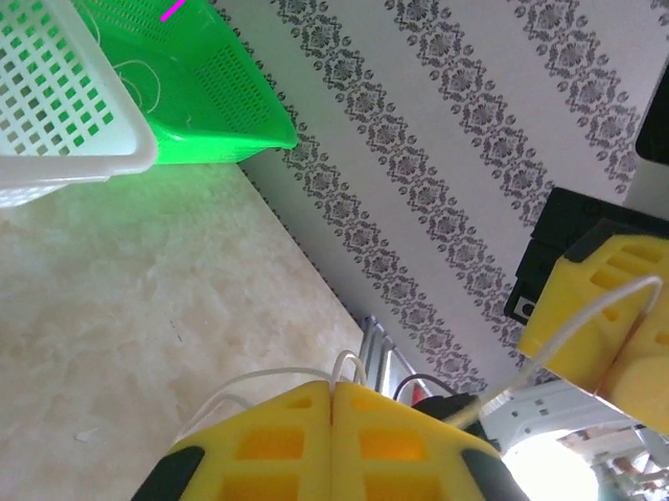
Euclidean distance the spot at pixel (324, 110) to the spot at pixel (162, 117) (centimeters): 25.6
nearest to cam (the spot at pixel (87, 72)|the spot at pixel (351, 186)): spot at pixel (87, 72)
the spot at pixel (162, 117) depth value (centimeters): 51.4
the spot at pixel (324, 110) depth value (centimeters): 65.9
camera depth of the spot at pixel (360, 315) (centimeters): 76.6
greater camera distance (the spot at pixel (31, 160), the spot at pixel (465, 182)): spot at pixel (465, 182)
